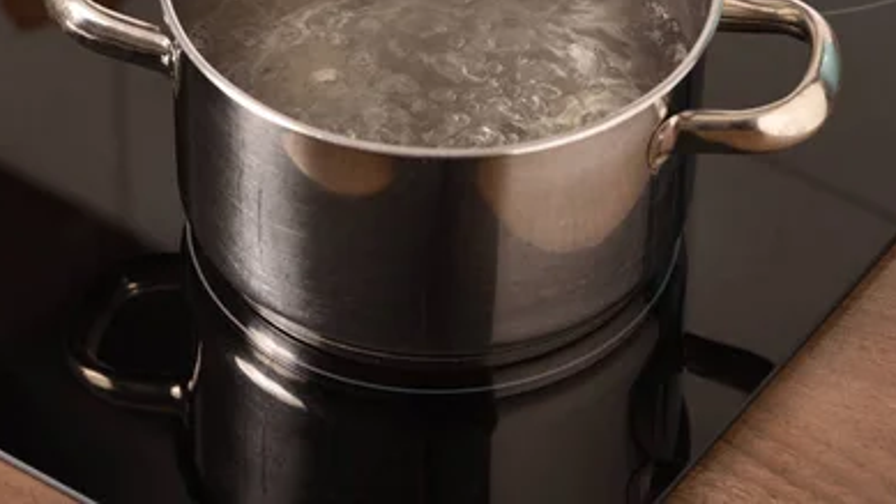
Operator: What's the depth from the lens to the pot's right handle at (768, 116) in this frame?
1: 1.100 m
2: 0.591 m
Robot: 1
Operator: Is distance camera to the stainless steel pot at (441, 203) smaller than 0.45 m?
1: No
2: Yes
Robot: 1
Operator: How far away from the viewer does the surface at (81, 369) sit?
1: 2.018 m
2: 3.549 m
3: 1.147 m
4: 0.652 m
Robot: 3
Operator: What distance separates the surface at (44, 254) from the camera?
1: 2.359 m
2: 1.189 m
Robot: 2
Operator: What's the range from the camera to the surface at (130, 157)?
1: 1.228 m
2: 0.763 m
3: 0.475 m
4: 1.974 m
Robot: 1
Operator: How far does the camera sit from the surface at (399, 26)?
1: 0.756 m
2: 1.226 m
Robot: 2
